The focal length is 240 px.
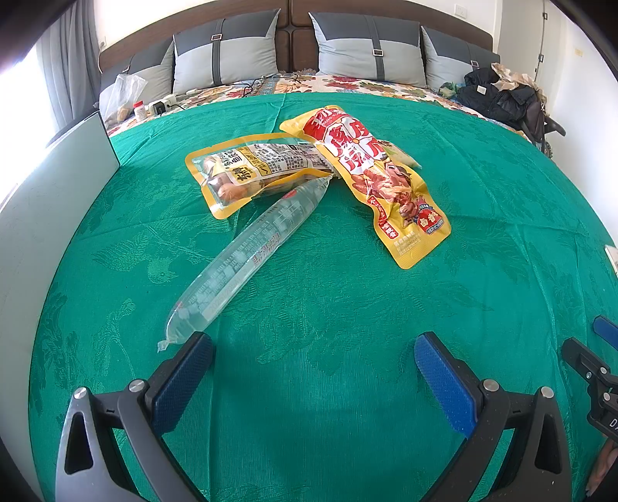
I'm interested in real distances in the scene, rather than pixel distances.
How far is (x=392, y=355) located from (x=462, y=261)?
87 millimetres

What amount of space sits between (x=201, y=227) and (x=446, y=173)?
0.777 ft

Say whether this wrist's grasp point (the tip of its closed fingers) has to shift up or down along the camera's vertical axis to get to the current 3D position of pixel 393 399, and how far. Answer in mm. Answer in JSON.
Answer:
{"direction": "down", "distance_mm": 28}

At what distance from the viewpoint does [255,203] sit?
17.3cm

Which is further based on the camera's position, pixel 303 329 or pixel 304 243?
pixel 304 243

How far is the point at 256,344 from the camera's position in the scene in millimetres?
112

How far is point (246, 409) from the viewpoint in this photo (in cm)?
9.2

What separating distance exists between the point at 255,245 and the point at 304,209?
44mm

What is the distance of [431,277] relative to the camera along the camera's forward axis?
0.439 feet

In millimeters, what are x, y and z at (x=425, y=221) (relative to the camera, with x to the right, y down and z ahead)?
(79, -30, 150)

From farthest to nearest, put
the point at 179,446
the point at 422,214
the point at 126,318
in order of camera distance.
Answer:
the point at 422,214
the point at 126,318
the point at 179,446

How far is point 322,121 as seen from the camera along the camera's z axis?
0.167 metres

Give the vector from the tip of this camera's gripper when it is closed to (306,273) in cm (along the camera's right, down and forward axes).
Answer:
(-0.3, -3.0, 0.6)

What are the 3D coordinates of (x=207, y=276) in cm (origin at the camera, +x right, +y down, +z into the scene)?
(-5.2, 0.5, 11.2)

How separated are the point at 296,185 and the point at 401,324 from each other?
0.110 metres

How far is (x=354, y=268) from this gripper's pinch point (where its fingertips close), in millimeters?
43

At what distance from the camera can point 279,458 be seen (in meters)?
0.079

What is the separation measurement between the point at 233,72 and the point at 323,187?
1.118 metres

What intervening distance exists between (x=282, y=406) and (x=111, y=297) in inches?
5.54

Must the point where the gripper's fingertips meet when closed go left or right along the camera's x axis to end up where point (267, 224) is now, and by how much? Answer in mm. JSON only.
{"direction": "left", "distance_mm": 26}

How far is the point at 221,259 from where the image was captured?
0.118 metres

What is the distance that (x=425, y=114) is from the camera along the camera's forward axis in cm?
32.9

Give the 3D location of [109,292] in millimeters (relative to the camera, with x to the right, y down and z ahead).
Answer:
(-148, 19, 127)

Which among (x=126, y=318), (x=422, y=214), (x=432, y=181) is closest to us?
(x=126, y=318)

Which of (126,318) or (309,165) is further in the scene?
(309,165)

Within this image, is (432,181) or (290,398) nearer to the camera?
(290,398)

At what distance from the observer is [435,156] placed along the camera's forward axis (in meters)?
0.228
